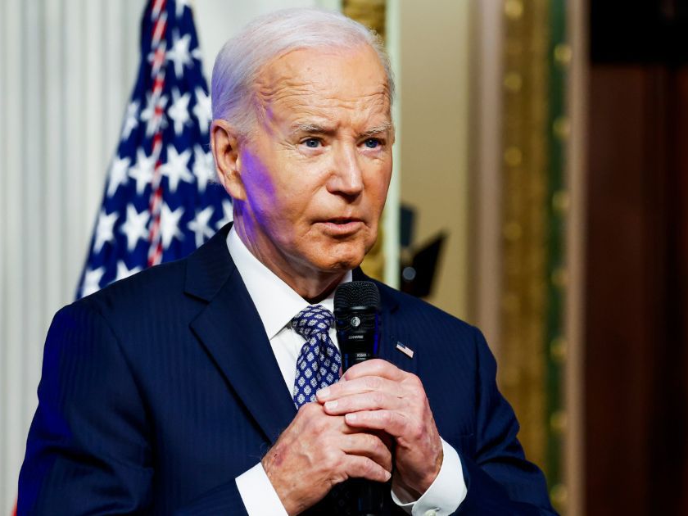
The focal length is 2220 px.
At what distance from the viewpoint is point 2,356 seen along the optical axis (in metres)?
5.42

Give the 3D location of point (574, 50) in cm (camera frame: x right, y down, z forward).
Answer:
(84, -76, 810)

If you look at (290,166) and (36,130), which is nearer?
(290,166)

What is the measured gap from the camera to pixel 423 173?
8.49 m

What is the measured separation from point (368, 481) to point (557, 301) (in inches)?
221

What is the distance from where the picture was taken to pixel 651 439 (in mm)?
8272

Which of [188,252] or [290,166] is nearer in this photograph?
[290,166]

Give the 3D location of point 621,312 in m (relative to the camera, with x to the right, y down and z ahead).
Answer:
(1.04, 0.20, 8.33)

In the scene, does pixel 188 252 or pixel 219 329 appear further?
pixel 188 252

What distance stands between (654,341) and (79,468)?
18.8ft

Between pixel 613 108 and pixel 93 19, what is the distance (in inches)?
125

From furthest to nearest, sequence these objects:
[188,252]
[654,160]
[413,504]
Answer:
[654,160], [188,252], [413,504]

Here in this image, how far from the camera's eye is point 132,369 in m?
2.88

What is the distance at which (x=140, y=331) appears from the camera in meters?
2.95

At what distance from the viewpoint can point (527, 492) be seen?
324 centimetres

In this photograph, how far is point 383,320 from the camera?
332 cm

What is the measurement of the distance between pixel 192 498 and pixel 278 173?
1.49ft

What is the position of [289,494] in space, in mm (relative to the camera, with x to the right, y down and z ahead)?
(-65, 281, 2649)

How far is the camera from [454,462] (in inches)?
114

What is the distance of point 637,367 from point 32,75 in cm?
340

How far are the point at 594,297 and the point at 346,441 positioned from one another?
5862 millimetres

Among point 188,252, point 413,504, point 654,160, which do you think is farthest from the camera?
point 654,160

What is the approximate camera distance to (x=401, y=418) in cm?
266
